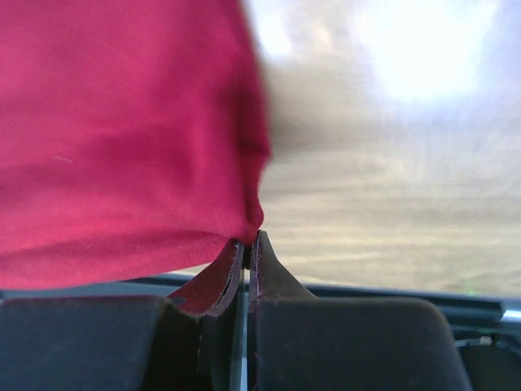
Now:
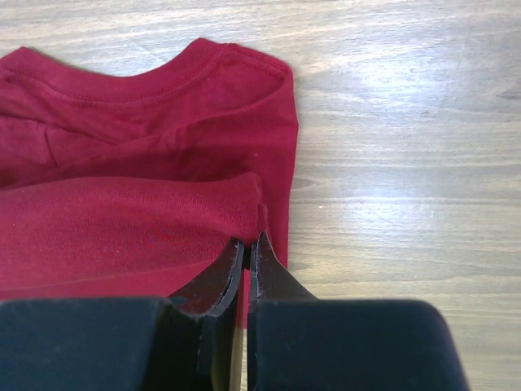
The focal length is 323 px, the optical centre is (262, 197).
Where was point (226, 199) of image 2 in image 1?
moved
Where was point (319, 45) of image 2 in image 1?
out of view
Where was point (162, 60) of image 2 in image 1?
out of view
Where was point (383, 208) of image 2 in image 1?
out of view
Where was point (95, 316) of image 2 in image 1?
on the gripper
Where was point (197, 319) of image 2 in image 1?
on the gripper
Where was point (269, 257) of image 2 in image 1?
on the gripper
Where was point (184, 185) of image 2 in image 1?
moved
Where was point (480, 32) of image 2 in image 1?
out of view
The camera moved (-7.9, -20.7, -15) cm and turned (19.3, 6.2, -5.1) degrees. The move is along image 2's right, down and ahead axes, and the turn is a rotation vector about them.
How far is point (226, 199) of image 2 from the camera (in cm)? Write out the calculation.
Match in image 1: it moved, so can't triangulate
Depth: about 15.8 cm
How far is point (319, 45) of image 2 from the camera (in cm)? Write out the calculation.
Match in image 1: out of view, so can't triangulate
Depth: about 20.9 cm
